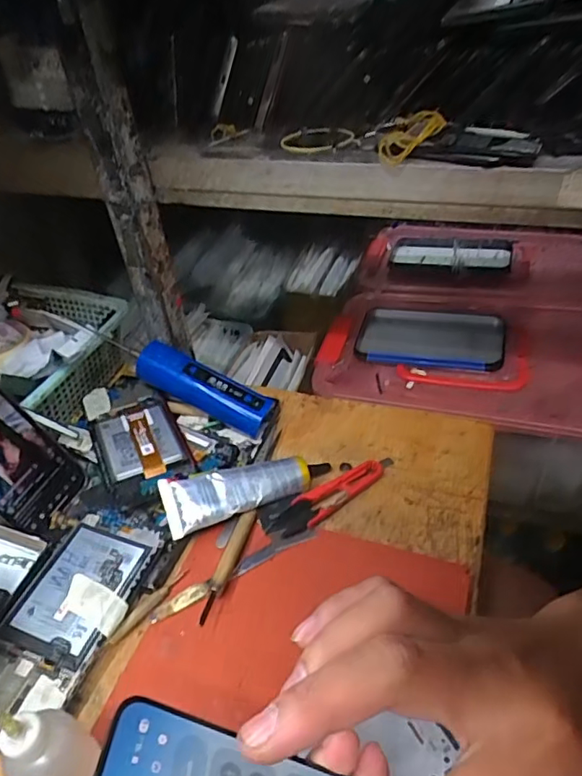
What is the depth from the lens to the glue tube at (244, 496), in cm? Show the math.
Opposite edges: (165, 513), (331, 465)
Physical size across the line of sight ≈ 13.9 cm
Apparent size = √((331 - 165)² + (513 - 465)²) = 173 px
Focal length ≈ 540 px
Depth = focal length · physical size / apparent size = 540 · 13.9 / 173 = 43.4 cm
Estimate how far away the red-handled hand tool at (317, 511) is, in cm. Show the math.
Opposite edges: (259, 522), (392, 463)
Physical size across the line of sight ≈ 11.8 cm
Apparent size = √((392 - 259)² + (522 - 463)²) = 145 px
Depth = focal length · physical size / apparent size = 540 · 11.8 / 145 = 43.9 cm
